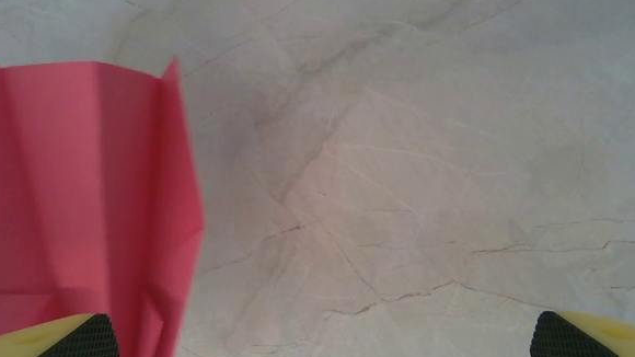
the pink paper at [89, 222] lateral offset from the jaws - Left: 90 millimeters.
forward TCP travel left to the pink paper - 71 millimeters.
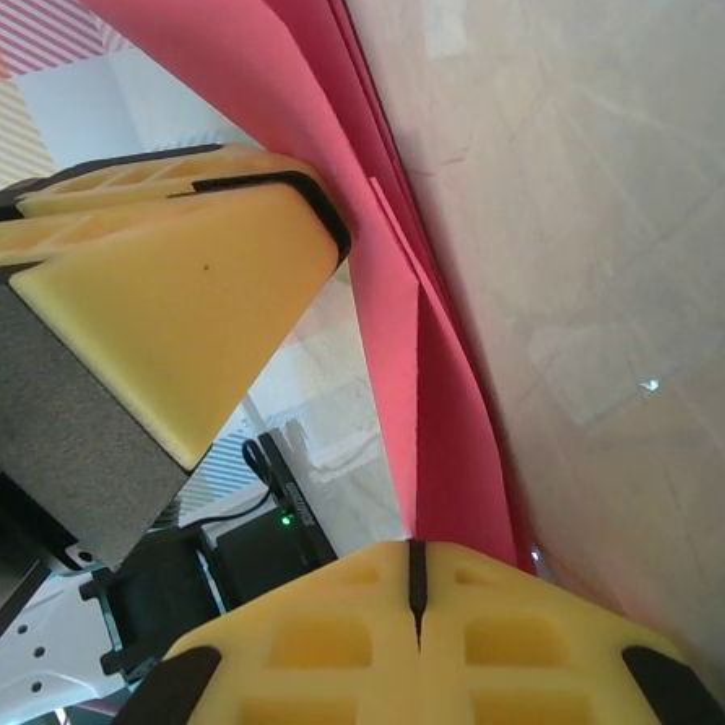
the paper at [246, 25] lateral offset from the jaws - Left: 23 millimeters.
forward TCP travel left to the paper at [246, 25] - 25 millimeters.
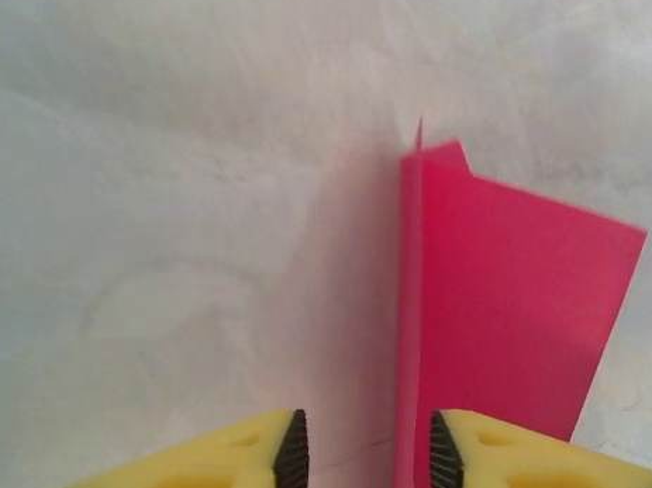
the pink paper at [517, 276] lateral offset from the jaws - Right: 46 millimeters.
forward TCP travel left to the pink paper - 77 millimeters.
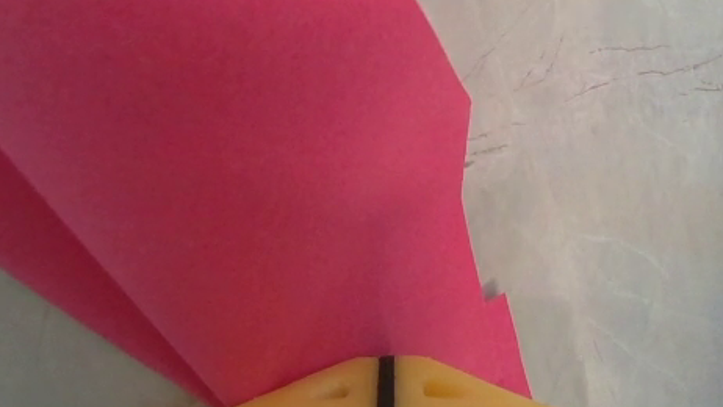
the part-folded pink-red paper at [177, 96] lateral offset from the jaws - Left: 25 millimeters.
